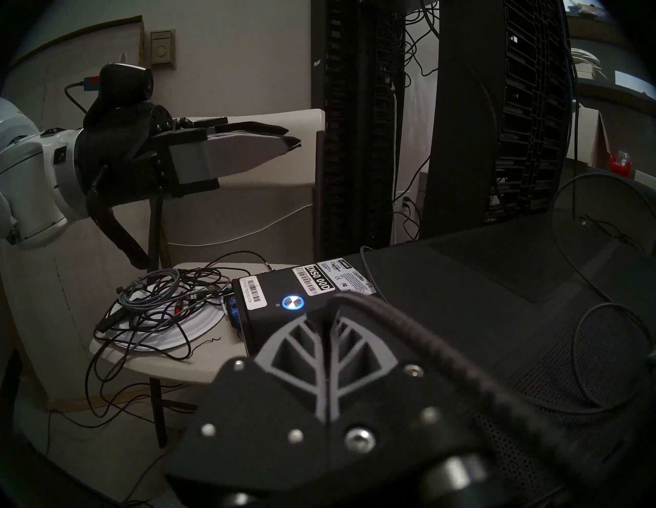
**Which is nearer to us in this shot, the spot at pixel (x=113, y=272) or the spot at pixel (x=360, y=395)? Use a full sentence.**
From the camera's viewpoint, the closer of the spot at pixel (x=113, y=272) and the spot at pixel (x=360, y=395) is the spot at pixel (x=360, y=395).

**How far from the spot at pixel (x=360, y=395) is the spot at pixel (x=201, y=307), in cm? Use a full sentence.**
Going straight from the spot at pixel (x=201, y=307) to the spot at pixel (x=360, y=395) covers 52 cm.

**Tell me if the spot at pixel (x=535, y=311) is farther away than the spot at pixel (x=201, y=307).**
No.

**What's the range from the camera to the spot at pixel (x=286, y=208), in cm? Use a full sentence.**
From the lens, the spot at pixel (x=286, y=208) is about 110 cm away.

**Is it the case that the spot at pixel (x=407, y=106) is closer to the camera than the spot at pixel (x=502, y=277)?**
No.

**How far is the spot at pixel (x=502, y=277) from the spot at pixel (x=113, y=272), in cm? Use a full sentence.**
The 3D distance between the spot at pixel (x=502, y=277) and the spot at pixel (x=113, y=272) comes to 97 cm.

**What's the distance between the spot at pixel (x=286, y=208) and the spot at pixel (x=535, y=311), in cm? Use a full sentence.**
The distance from the spot at pixel (x=286, y=208) to the spot at pixel (x=535, y=311) is 101 cm.

